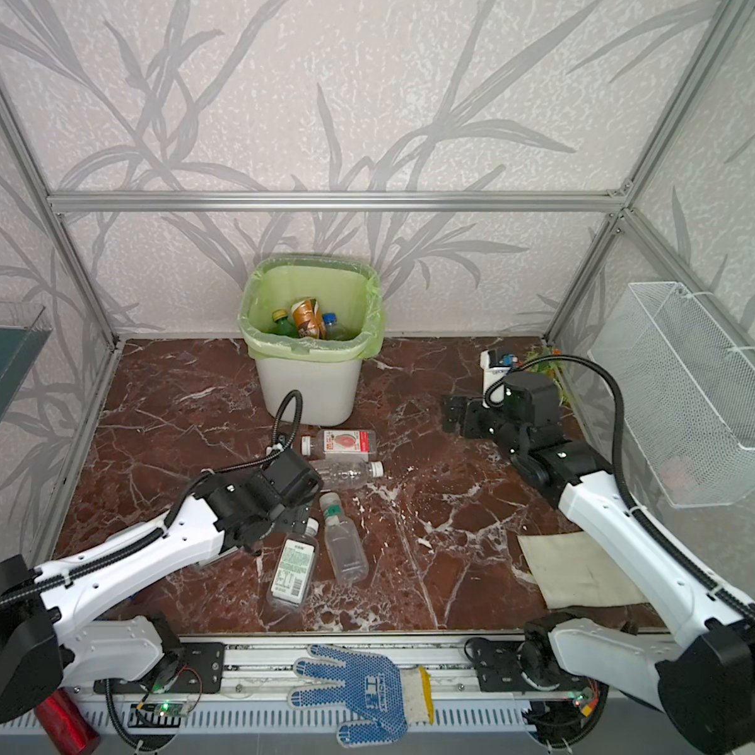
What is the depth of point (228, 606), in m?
0.817
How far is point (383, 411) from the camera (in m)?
1.094
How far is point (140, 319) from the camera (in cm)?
124.3
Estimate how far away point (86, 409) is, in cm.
115.2
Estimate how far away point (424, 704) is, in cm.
71.1
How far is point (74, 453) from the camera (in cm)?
106.9
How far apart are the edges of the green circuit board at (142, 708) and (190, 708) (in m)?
0.076
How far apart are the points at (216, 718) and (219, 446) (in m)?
0.492
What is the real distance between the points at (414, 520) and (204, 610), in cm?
42.3
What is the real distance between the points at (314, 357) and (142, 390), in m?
0.530
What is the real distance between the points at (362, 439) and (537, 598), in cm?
42.4
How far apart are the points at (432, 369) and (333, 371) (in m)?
0.362
